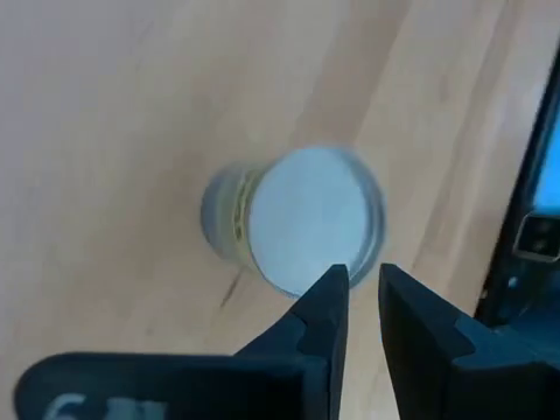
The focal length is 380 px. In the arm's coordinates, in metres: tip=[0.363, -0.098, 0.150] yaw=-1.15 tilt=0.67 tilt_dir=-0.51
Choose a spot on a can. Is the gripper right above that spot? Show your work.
Can: at (292, 210)
Where the gripper would land: (277, 263)
Offset right in the image: about 0.005 m
Offset up in the image: about 0.022 m
Image right, in the arm's axes = (cos(yaw), sin(yaw)) = (cos(-1.15), sin(-1.15)) = (0.408, -0.913)
Image up, in the arm's axes = (-sin(yaw), cos(yaw)) = (0.913, 0.408)
Move = offset right * image right + offset up * image up = 0.005 * (0.408, -0.913) + 0.022 * (0.913, 0.408) = (0.022, 0.004) m
Goal = tip + move = (0.363, -0.098) + (0.022, 0.004) = (0.385, -0.094) m
Distance to move = sqrt(0.022^2 + 0.004^2) = 0.022 m
Lined up (within 0.02 m)? 0.022 >= 0.02, so no
